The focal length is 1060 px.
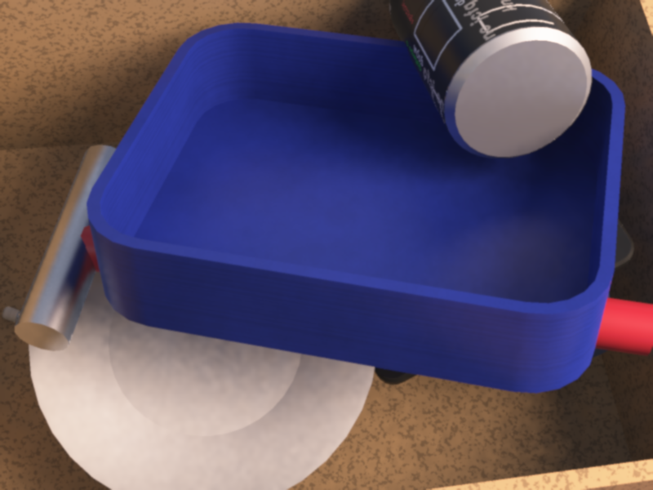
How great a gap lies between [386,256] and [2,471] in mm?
250

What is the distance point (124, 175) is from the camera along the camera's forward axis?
0.499 m

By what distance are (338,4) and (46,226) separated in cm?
22.5

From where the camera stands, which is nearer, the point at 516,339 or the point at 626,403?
the point at 516,339

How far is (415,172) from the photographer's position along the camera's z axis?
558mm

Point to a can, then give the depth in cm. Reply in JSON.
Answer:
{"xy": [496, 70], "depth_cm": 49.3}

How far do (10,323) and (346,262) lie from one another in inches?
9.04

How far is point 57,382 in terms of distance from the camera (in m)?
0.541

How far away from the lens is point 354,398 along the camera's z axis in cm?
54.4

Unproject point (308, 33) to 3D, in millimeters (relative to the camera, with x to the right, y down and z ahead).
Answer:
(-9, -114, 572)

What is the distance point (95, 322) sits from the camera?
55.7 cm

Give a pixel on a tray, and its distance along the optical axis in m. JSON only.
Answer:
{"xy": [360, 202], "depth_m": 0.540}

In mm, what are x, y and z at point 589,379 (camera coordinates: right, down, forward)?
(162, 83, 655)

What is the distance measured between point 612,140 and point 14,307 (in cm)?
35.5

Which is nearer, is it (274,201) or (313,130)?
(274,201)

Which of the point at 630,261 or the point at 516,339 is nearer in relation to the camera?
the point at 516,339

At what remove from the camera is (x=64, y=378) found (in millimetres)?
543

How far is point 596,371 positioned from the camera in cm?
65.8

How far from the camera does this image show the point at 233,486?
52.9 centimetres
